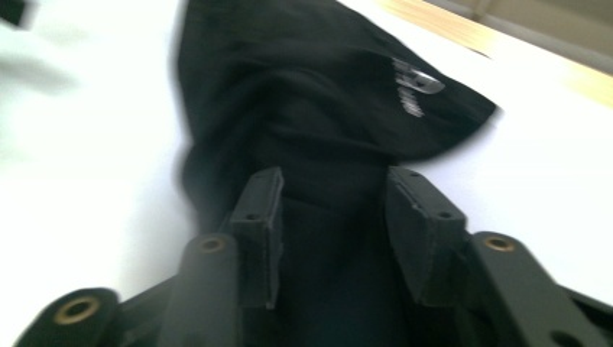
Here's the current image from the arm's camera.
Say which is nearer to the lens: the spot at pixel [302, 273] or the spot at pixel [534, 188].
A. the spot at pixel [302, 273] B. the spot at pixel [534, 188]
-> A. the spot at pixel [302, 273]
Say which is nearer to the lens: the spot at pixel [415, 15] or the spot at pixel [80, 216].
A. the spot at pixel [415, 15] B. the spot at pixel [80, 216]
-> B. the spot at pixel [80, 216]
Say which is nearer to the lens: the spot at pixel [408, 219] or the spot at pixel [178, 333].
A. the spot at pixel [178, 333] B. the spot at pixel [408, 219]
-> A. the spot at pixel [178, 333]
